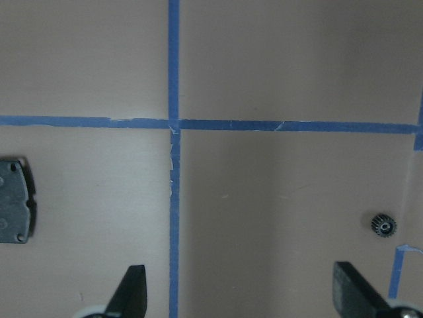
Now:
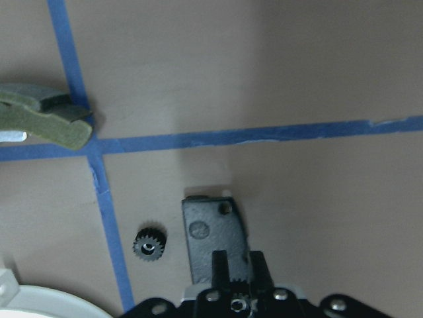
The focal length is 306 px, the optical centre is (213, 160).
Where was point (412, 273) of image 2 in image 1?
[152, 230]
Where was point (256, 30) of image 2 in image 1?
[35, 56]
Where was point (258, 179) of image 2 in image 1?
[42, 151]
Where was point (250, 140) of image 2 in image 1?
[35, 124]
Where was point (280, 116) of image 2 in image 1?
[53, 111]
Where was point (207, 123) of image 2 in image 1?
[8, 110]
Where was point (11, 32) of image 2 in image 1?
out of view
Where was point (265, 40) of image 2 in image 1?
[41, 62]
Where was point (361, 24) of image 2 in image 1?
[97, 59]
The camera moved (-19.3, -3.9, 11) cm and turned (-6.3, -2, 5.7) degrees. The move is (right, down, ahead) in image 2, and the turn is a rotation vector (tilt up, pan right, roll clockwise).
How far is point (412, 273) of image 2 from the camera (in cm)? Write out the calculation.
Match in image 1: (152, 230)
Lens distortion: small
Corrected for the turn = (152, 230) rotated by (6.3, 2, -5.7) degrees = (170, 200)
Disparity in x = 170 - 412 = -242 px
Pixels from centre = 170 - 213 = -43 px
Depth = (focal length * move right - pixels from centre * move ahead) / disparity = (306 * (-19.3) - (-43) * 11) / (-242) = (-5905.8 - (-473)) / (-242) = -5432.8 / (-242) = 22.4 cm
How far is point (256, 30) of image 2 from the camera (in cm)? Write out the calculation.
Match in image 1: (35, 56)
Lens distortion: small
Corrected for the turn = (35, 56) rotated by (6.3, 2, -5.7) degrees = (31, 38)
Disparity in x = 31 - 256 = -225 px
Pixels from centre = 31 - 213 = -182 px
Depth = (focal length * move right - pixels from centre * move ahead) / disparity = (306 * (-19.3) - (-182) * 11) / (-225) = (-5905.8 - (-2002)) / (-225) = -3903.8 / (-225) = 17.4 cm
